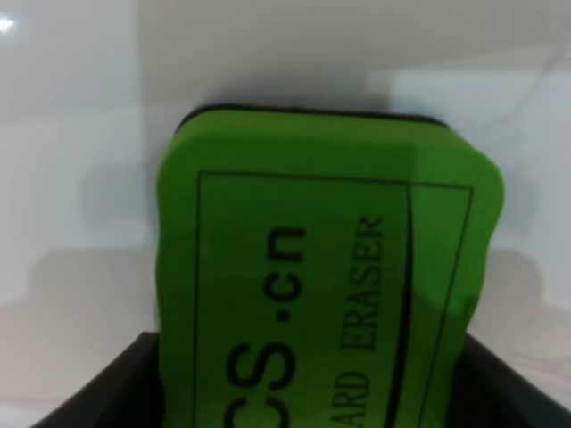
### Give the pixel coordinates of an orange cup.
orange cup not found

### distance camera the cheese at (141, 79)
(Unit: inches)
no cheese visible

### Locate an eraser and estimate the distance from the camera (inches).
(326, 268), 3.5 inches

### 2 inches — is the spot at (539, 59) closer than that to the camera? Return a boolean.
false

